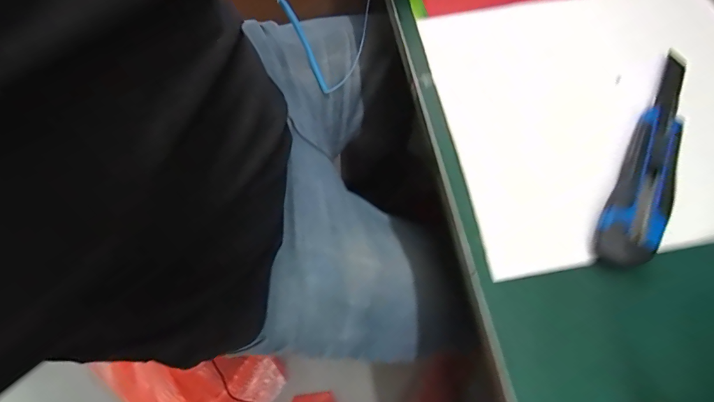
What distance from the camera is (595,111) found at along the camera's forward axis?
0.37m

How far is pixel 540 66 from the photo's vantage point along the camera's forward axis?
44.3 centimetres

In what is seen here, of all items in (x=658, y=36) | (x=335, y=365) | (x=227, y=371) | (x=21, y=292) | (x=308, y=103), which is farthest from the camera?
(x=335, y=365)

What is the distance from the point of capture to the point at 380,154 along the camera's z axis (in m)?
0.81

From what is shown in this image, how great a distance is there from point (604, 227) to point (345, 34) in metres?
0.46

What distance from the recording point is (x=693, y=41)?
334 millimetres

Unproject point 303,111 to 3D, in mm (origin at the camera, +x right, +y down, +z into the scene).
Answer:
(-68, -114, 484)

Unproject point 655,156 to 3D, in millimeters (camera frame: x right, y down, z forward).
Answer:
(227, -34, 288)

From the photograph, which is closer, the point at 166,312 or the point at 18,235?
the point at 18,235

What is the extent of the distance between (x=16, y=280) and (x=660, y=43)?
600 mm

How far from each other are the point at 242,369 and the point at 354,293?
23.00 inches

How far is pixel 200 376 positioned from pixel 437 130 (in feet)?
2.59

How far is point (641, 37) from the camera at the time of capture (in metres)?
0.36

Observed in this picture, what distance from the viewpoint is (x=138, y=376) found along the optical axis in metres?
0.80

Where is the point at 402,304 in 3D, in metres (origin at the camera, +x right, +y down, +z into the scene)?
(0.049, 0.111, 0.405)

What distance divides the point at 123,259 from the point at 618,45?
51.5 centimetres

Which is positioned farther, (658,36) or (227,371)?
(227,371)

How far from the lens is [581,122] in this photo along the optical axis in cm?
38.9

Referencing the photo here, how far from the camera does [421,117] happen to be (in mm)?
331

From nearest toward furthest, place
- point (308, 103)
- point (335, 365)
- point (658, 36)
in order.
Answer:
point (658, 36)
point (308, 103)
point (335, 365)

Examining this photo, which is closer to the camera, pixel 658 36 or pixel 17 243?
pixel 17 243

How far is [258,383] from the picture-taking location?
84.0 cm

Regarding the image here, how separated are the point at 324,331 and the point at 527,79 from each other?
37.9cm
